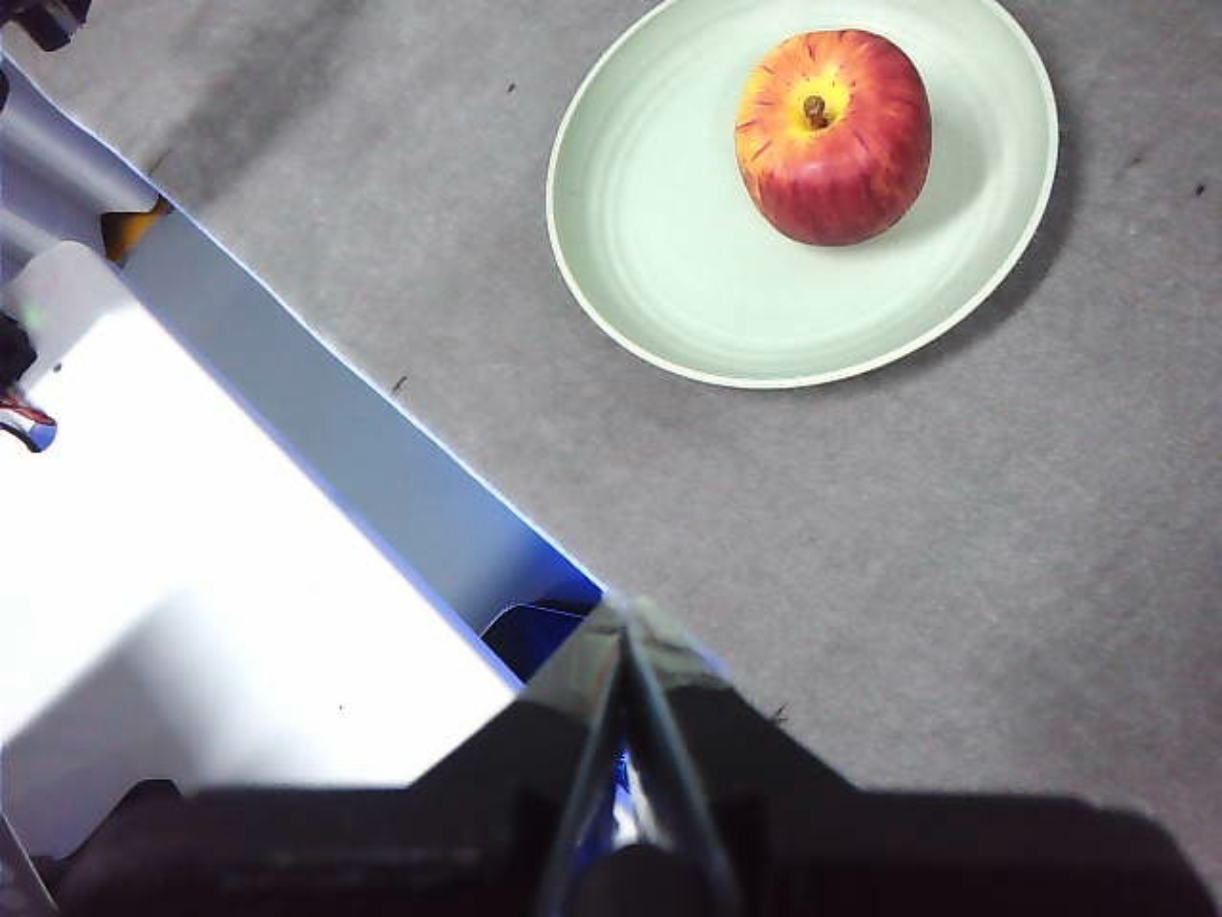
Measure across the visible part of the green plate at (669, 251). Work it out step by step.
Real size ≈ 19.5 cm
Edge pixels: (547, 194), (1049, 194)
Size in the image = 1049 - 547 = 502 px
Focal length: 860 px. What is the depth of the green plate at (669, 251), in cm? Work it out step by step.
Depth = focal length · real size / size in the image = 860 · 19.5 / 502 = 33.4 cm
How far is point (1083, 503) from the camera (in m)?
0.296
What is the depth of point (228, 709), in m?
0.375
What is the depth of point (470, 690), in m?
0.346
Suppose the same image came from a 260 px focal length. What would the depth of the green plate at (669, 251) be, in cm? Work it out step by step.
Depth = focal length · real size / size in the image = 260 · 19.5 / 502 = 10.1 cm
